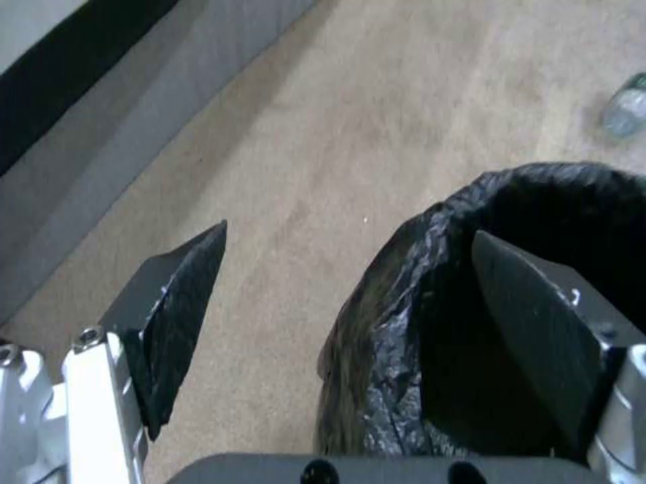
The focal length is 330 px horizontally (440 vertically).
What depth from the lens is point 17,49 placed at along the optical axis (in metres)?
0.247

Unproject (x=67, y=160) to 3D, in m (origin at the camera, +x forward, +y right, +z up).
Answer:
(0.378, -0.296, 0.071)

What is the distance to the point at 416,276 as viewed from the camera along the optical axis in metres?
0.182

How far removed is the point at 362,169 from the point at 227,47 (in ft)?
0.893

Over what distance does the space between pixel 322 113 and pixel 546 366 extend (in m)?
0.565

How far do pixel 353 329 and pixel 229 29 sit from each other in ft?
1.574

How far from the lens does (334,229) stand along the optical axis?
0.515 meters

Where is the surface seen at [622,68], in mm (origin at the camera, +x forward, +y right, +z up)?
(645, 590, 258)

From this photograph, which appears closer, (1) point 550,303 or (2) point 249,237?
(1) point 550,303

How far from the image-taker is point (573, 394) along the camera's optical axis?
0.259 feet

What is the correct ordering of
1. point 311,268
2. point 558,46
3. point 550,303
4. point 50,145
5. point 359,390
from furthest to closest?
point 558,46, point 311,268, point 50,145, point 359,390, point 550,303

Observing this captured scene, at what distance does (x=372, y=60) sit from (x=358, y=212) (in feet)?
0.924

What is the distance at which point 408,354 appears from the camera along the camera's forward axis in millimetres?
162

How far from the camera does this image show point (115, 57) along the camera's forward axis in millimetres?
339

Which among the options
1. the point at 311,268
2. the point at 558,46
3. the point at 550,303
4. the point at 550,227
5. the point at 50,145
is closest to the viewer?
the point at 550,303

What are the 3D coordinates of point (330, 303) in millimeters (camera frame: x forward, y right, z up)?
(466, 11, -65)

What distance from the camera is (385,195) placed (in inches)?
21.29

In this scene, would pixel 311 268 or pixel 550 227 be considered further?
pixel 311 268

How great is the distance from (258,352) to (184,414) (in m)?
0.106

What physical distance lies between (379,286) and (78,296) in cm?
45.8

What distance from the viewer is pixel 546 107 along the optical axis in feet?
2.000

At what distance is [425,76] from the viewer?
64.6 cm
